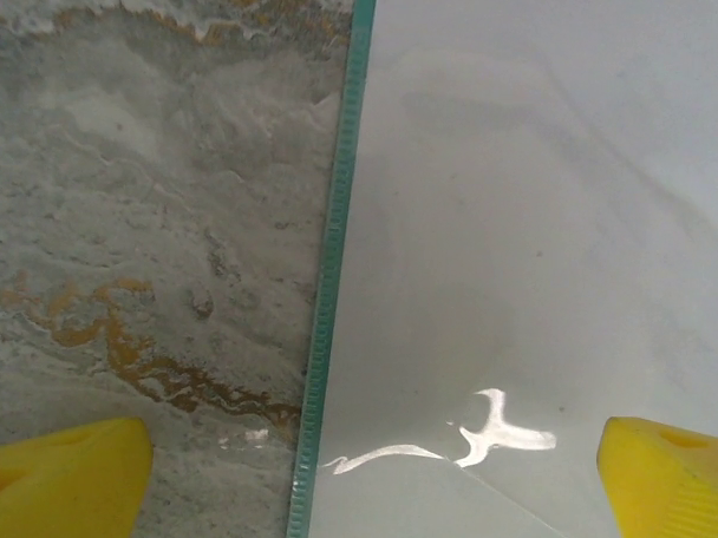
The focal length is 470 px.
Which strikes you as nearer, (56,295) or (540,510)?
(56,295)

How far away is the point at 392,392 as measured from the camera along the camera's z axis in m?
0.106

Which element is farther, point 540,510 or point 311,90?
point 540,510

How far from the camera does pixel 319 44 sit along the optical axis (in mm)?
91

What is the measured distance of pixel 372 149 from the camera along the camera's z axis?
0.096m

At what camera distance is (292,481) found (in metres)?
0.106

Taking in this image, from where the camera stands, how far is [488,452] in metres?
0.113

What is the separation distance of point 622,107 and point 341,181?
67mm

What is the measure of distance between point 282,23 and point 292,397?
77mm

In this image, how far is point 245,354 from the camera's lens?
99 millimetres

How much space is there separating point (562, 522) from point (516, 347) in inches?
2.07

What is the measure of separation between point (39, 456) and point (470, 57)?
108mm

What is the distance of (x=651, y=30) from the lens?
102 mm

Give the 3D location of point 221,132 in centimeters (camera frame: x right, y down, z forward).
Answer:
(-2.7, -2.7, 9.1)

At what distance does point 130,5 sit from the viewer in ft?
0.278

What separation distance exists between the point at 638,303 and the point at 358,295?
7.1cm

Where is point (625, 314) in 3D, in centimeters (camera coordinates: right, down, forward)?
(6.6, 1.1, 11.4)

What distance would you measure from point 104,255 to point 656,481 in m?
0.107

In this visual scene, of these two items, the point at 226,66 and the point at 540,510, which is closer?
the point at 226,66

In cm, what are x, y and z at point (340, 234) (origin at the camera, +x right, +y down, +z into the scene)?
(-0.4, -0.7, 9.8)

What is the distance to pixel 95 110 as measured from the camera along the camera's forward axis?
0.284 ft
